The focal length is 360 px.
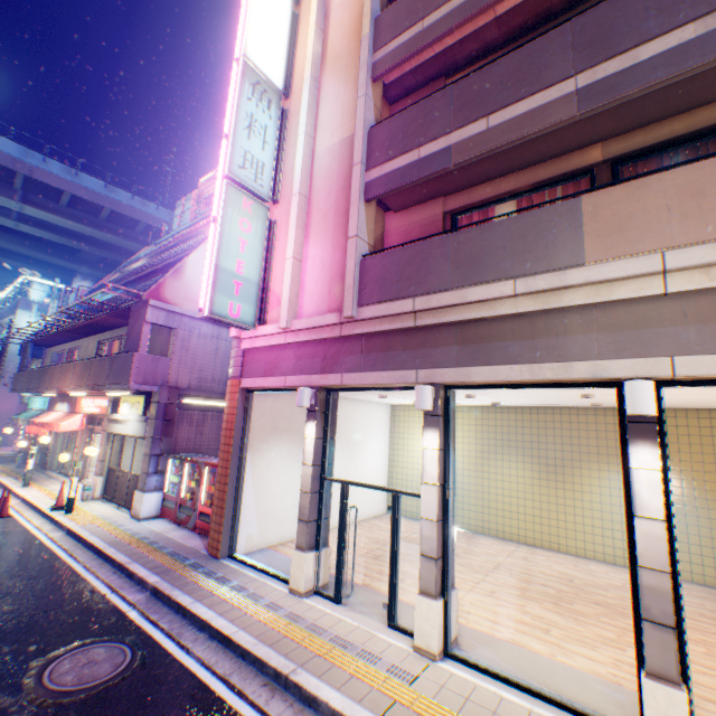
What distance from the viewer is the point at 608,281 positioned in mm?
4848

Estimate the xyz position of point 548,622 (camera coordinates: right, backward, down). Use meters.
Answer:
(3.60, -6.75, 4.99)

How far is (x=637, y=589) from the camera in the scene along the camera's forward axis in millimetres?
4391

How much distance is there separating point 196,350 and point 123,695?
1052 cm

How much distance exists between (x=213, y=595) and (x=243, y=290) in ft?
21.5

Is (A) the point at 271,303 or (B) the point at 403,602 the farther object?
(A) the point at 271,303

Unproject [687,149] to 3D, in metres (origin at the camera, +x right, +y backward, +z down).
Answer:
(5.46, -5.93, -3.46)

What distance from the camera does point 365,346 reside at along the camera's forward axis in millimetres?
7336

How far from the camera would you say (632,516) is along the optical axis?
4.40m

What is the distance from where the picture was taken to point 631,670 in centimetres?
548

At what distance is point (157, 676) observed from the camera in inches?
200

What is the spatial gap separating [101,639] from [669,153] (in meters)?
12.4

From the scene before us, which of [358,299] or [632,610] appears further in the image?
[358,299]

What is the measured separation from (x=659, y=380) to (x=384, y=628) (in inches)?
229

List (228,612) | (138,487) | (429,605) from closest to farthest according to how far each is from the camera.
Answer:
(429,605), (228,612), (138,487)

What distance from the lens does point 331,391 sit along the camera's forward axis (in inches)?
317

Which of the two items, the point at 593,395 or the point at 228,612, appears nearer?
the point at 228,612

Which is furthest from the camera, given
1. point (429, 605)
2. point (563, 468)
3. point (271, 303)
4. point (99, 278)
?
point (99, 278)

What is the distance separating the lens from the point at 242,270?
28.8 ft

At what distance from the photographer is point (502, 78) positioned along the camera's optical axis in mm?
6301

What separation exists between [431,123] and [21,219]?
5156 cm

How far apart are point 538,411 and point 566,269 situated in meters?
8.02

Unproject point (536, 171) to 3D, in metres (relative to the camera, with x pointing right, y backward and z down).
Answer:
(3.50, -7.02, -3.65)
